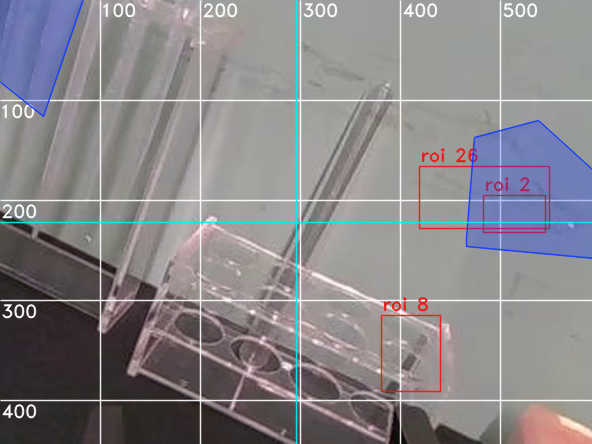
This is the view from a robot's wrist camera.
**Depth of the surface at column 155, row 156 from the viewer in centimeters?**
It's roughly 41.6 cm from the lens.

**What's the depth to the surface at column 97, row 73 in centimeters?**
That's 40.4 cm.

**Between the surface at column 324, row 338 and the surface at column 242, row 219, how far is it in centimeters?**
Roughly 8.9 cm in a straight line.

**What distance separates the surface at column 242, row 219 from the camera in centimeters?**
42.0 cm.

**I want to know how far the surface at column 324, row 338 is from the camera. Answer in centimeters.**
41.4 cm, roughly.

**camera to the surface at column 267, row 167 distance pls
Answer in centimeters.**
Looks like 40.7 cm.

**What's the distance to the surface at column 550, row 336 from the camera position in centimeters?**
About 40.8 cm from the camera.

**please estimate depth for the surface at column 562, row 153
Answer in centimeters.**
Approximately 37.4 cm.

